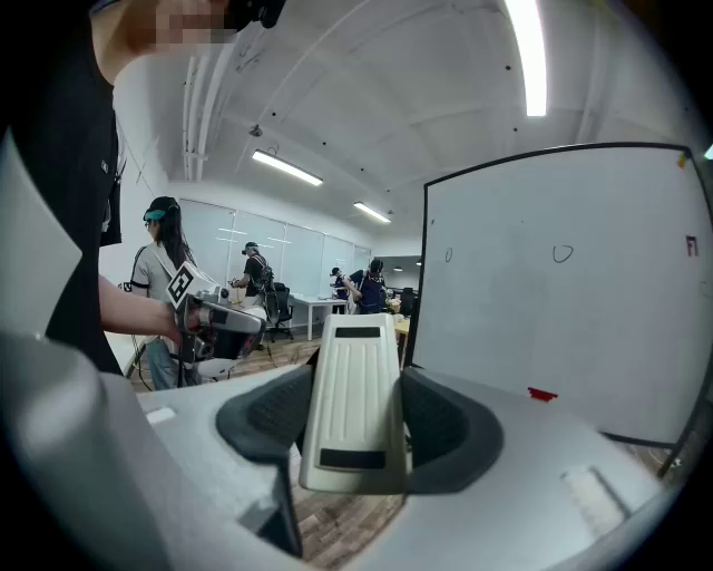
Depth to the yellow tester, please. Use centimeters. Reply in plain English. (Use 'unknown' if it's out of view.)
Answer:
unknown
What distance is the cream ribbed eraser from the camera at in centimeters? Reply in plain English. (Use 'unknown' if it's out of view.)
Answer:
The cream ribbed eraser sits about 7.8 centimetres away.
